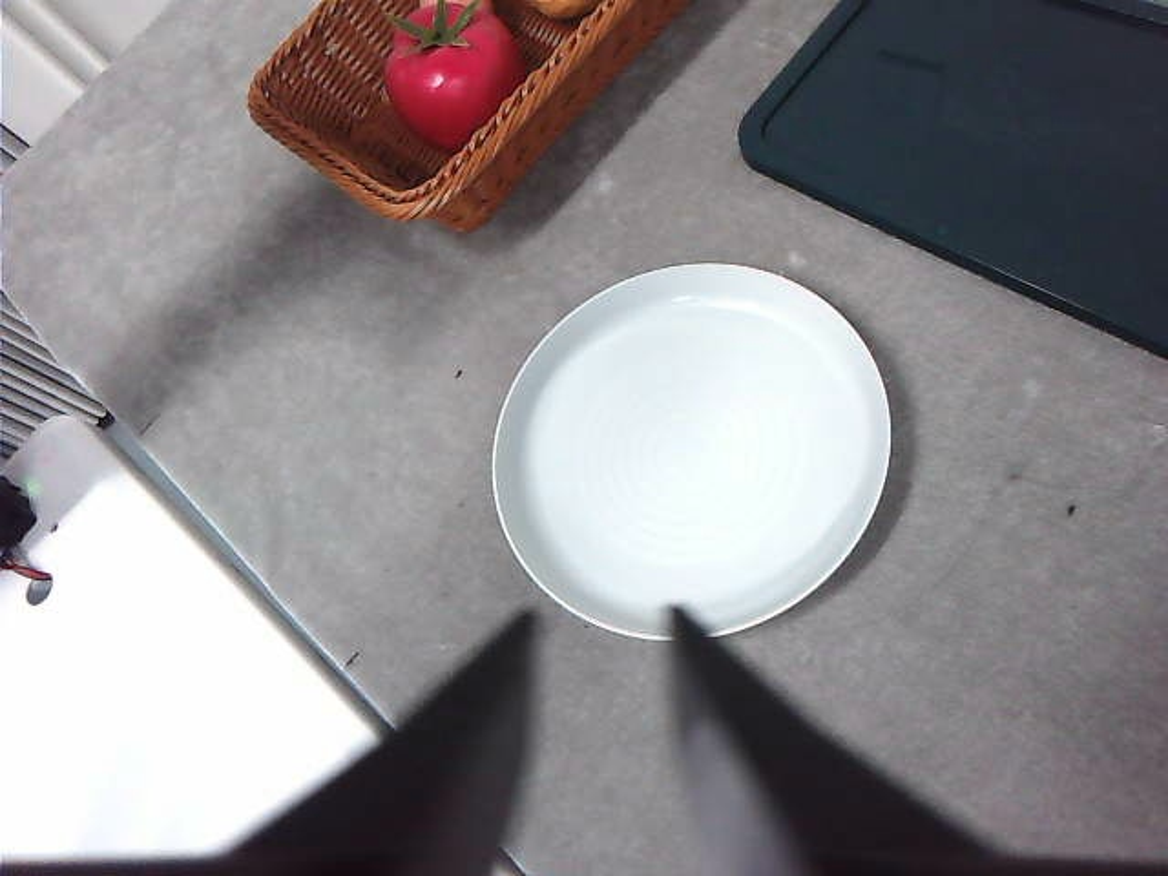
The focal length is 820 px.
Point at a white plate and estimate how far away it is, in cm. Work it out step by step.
Pixel: (690, 437)
Edge pixels: (494, 466), (889, 434)
Size in the image = √((889 - 494)² + (466 - 434)²) = 396 px
Real size ≈ 18.3 cm
Depth = focal length · real size / size in the image = 820 · 18.3 / 396 = 37.9 cm
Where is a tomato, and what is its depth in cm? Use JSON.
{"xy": [457, 62], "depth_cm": 45.0}
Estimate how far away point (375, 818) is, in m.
0.07
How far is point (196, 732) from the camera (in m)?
0.41
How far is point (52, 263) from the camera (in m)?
0.61
